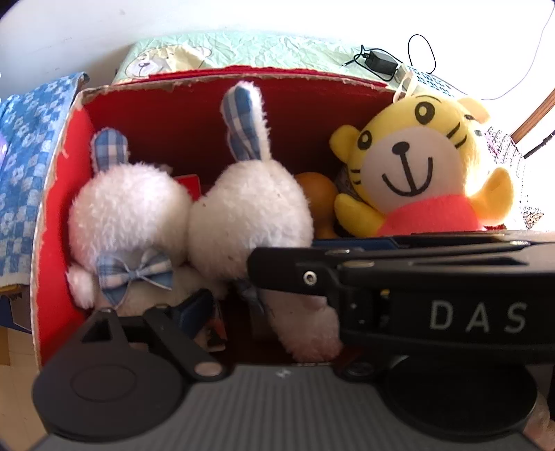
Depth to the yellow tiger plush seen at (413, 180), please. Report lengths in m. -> 0.150
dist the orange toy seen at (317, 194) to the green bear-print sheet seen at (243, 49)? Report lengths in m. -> 0.375
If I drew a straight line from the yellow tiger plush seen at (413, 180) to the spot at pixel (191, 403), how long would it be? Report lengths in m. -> 0.163
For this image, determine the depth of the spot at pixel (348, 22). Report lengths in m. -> 0.441
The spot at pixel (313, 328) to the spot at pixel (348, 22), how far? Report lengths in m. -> 0.632
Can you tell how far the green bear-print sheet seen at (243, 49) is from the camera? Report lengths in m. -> 0.390
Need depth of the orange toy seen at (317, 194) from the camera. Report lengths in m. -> 0.203
